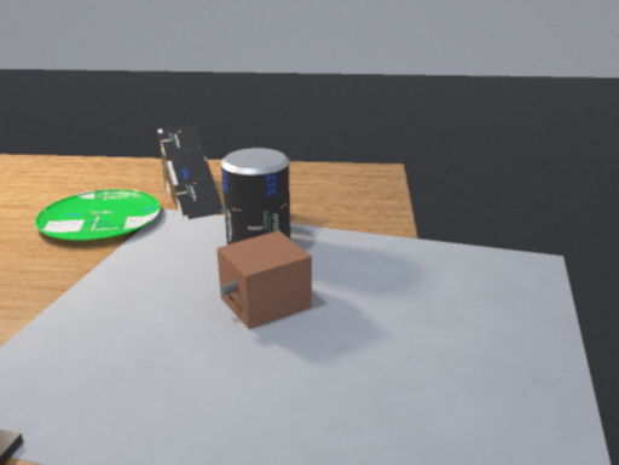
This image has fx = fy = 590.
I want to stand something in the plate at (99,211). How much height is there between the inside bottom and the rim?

0.3 in.

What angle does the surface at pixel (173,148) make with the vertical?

56 deg.

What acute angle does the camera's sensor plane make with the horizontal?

63 deg.

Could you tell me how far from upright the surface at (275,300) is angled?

0 deg.

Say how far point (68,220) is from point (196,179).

6.7 in.

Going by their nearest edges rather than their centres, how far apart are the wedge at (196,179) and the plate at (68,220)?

0.9 in.

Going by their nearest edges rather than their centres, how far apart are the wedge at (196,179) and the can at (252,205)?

2.8 in.

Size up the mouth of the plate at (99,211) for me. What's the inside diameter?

5.8 in.

